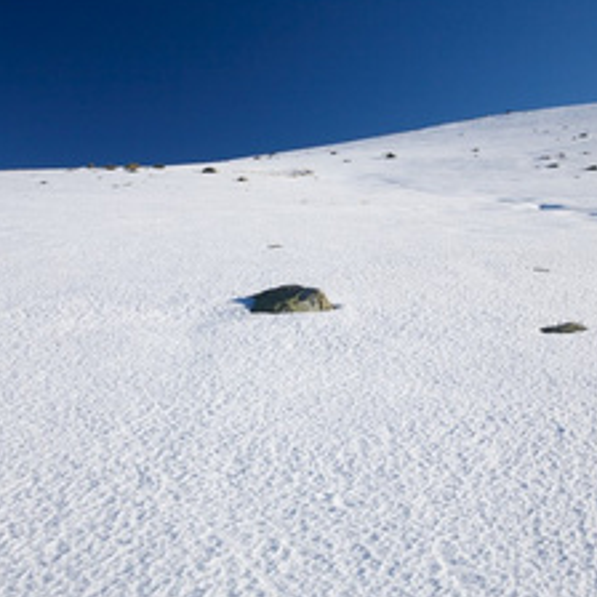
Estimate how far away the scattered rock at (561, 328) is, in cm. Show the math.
Edges: (540, 331), (586, 326)
Real size ≈ 23.8 cm
Size in the image = √((586 − 540)² + (331 − 326)²) = 46 px
Focal length ≈ 520 px
Distance from the camera = focal length × real size / size in the image = 520 × 23.8 / 46 = 269.0 cm
